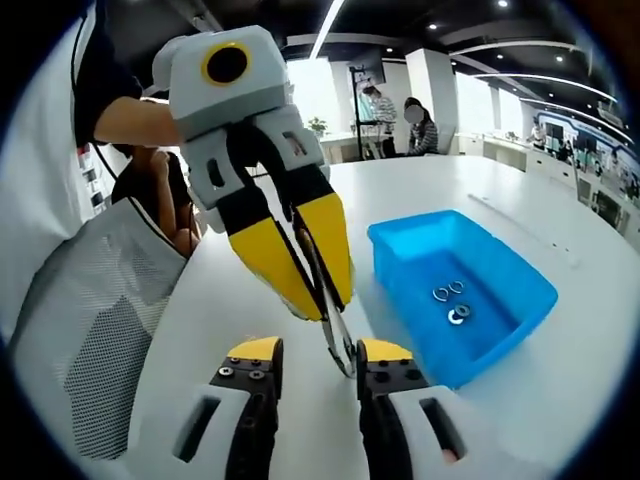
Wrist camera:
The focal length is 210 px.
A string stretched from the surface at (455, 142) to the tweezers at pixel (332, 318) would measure 150.4 in.
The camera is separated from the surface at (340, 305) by 3.3 in.
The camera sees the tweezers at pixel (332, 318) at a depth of 3.2 in.
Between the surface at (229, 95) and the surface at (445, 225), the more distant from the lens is the surface at (445, 225).
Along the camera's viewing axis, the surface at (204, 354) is 6.1 in out.
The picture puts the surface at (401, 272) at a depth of 6.1 in.
